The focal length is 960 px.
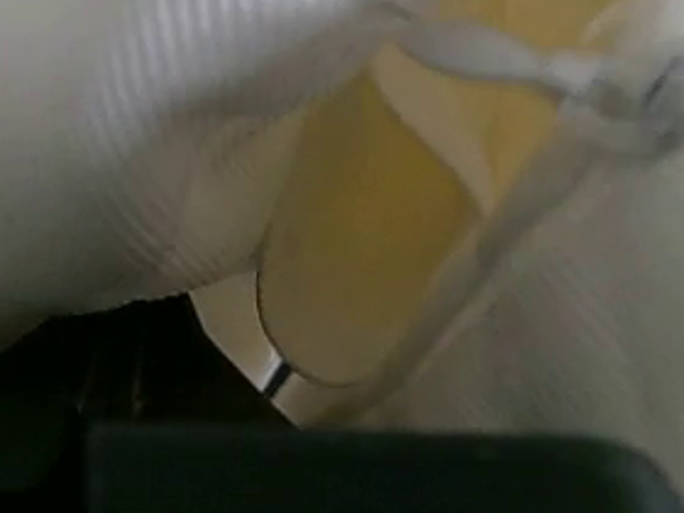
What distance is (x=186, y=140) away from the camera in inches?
3.36

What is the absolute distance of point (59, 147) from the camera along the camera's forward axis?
8.0cm

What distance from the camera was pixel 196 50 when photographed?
0.243 ft

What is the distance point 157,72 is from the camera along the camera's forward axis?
0.075 m

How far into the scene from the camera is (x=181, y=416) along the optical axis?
0.084 meters

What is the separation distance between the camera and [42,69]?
7.5 cm

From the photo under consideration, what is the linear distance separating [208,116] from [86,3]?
0.053 ft

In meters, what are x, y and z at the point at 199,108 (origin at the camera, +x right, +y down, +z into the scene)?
(-0.012, -0.013, 0.082)

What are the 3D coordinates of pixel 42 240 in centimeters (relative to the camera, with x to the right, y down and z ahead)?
(-2.8, -0.1, 8.9)

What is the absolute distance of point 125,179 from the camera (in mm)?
85

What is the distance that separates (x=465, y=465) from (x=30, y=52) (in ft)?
0.176

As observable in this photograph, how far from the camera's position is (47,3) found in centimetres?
7.2

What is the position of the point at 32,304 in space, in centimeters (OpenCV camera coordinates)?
(-3.2, 0.5, 9.7)

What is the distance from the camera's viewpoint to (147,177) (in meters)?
0.086
